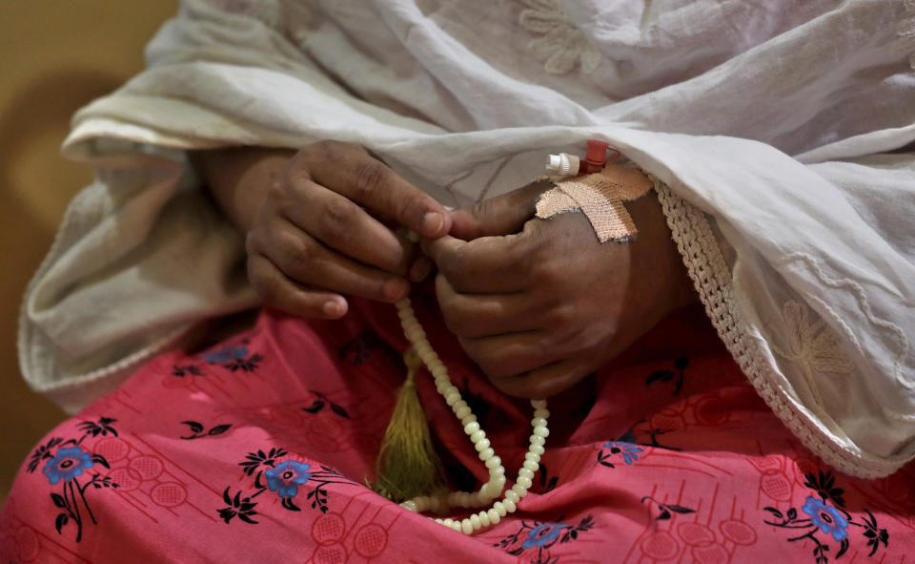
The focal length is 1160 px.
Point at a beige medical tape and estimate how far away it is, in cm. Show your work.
Position in the image: (599, 199)
Opposite edges: (537, 202), (650, 189)
Span in the image = √((650 − 537)² + (202 − 189)²) = 114 px
Physical span ≈ 4.5 cm
Depth = focal length × physical span / span in the image = 1160 × 4.5 / 114 = 45.8 cm
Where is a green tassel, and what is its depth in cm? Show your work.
Position in the image: (408, 447)
Opposite edges: (406, 498), (412, 347)
Span in the image = √((412 − 406)² + (498 − 347)²) = 151 px
Physical span ≈ 6.3 cm
Depth = focal length × physical span / span in the image = 1160 × 6.3 / 151 = 48.4 cm
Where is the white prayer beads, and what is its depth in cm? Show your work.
Position in the image: (478, 445)
Opposite edges: (408, 298), (501, 517)
Span in the image = √((501 − 408)² + (517 − 298)²) = 238 px
Physical span ≈ 9.6 cm
Depth = focal length × physical span / span in the image = 1160 × 9.6 / 238 = 46.8 cm
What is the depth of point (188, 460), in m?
0.459
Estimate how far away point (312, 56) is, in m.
0.582
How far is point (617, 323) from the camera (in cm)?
45.6
